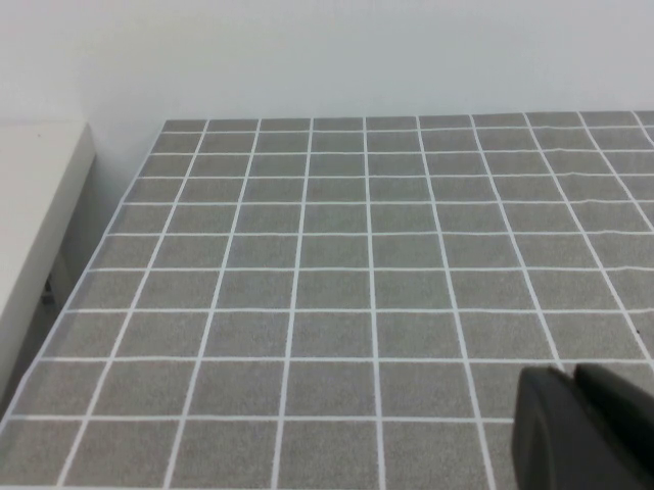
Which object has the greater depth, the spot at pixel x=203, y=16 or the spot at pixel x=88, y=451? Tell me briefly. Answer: My answer is the spot at pixel x=203, y=16.
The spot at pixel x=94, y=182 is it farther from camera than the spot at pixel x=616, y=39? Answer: yes
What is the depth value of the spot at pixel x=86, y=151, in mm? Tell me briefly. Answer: Approximately 555mm.
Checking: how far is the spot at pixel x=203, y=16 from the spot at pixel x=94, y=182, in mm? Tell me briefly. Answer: Estimated: 202mm.
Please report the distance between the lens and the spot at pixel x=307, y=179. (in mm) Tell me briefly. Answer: 481mm, roughly.
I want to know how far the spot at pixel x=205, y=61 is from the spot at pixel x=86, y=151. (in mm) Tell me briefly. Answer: ~135mm
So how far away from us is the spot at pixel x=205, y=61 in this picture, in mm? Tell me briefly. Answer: It's roughly 531mm from the lens.
